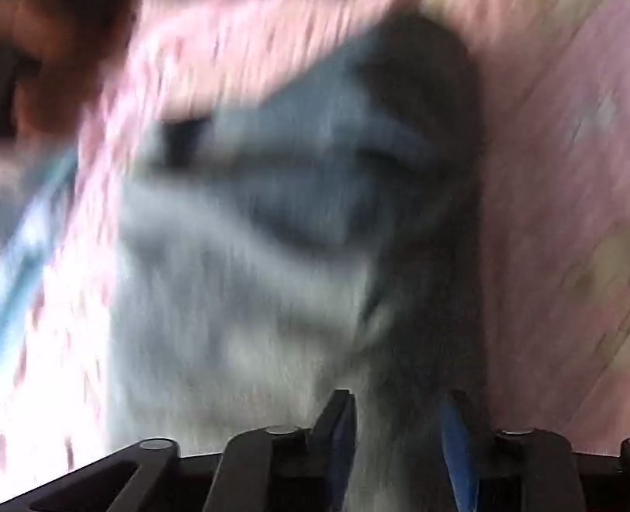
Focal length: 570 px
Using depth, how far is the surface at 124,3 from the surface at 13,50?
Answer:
53 mm
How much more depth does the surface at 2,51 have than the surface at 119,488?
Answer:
135 mm
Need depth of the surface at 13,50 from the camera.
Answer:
219 mm
